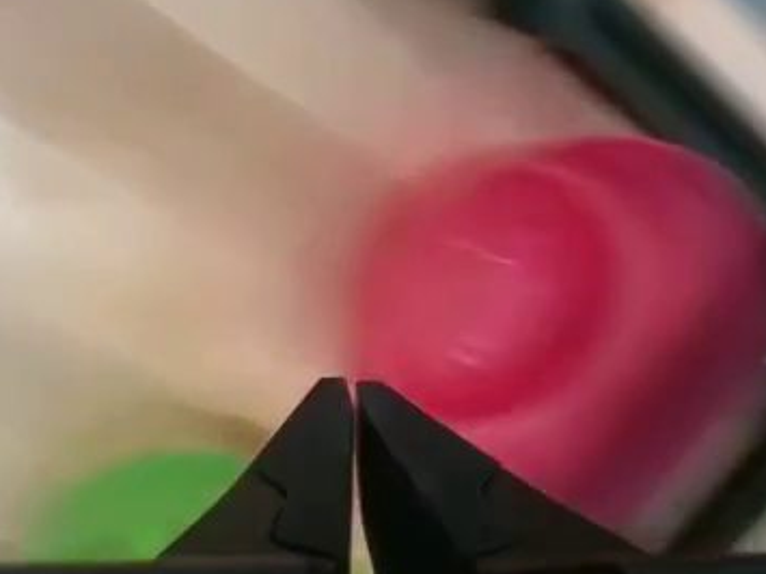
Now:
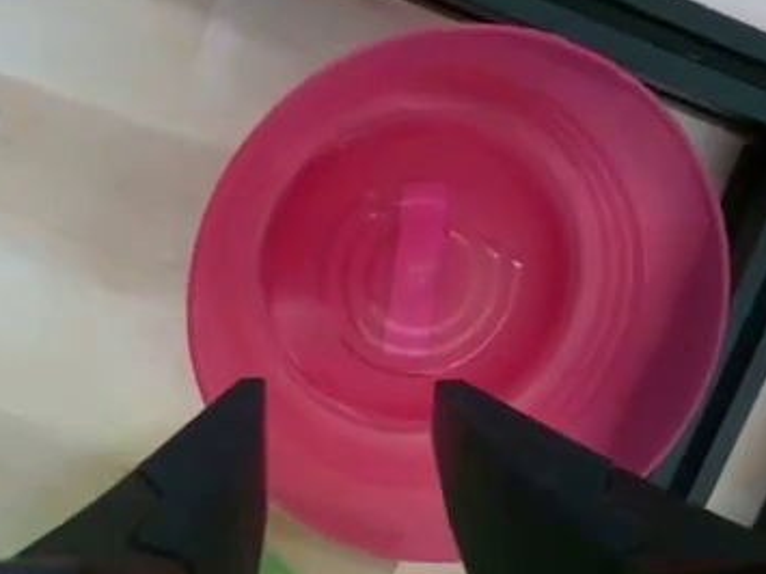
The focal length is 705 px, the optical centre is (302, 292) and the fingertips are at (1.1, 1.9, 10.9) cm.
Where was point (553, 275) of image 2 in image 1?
[590, 319]
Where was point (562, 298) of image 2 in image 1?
[591, 337]
